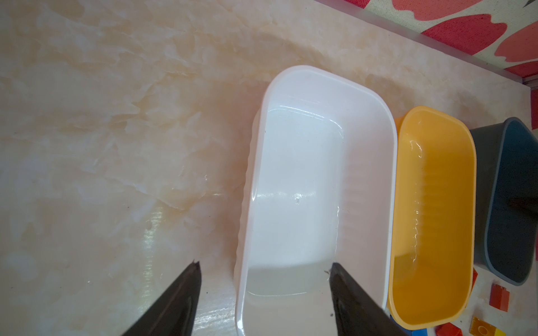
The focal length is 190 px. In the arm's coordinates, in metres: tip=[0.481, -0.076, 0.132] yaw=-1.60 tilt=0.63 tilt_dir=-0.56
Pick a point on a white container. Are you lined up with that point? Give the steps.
White container: at (316, 215)
Going straight down, the gripper lands at: (226, 221)
Error right in the image ~ 0.115 m
Error up in the image ~ -0.002 m
Image right, in the arm's axes = (cos(yaw), sin(yaw)) = (cos(-1.60), sin(-1.60)) = (-0.029, -1.000)
Image up, in the arm's axes = (-sin(yaw), cos(yaw)) = (1.000, -0.029)
Move = error right * image right + error up * image up = 0.115 * (-0.029, -1.000) + (-0.002) * (1.000, -0.029) = (-0.005, -0.115) m
Goal = tip + move = (0.481, -0.076) + (-0.005, -0.115) = (0.476, -0.191) m
Length of the move = sqrt((-0.005)**2 + (-0.115)**2) = 0.115 m
Lined up (within 0.02 m)? 0.115 >= 0.02, so no
